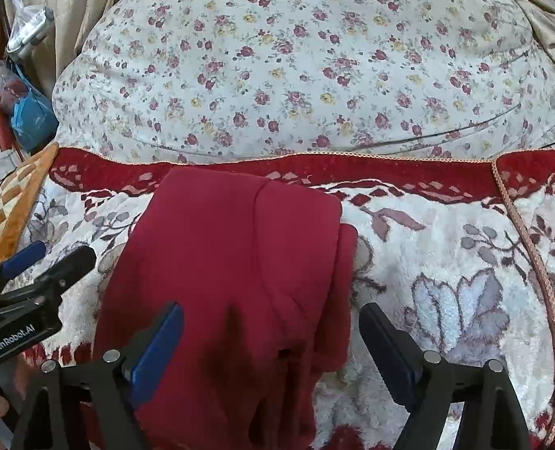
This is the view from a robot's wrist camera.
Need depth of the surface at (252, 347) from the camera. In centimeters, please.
13.2
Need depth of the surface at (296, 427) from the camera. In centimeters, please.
11.4
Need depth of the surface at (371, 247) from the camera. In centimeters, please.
24.2
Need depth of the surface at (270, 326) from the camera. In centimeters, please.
13.7
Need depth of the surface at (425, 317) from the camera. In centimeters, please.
17.7
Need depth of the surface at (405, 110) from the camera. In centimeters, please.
37.0
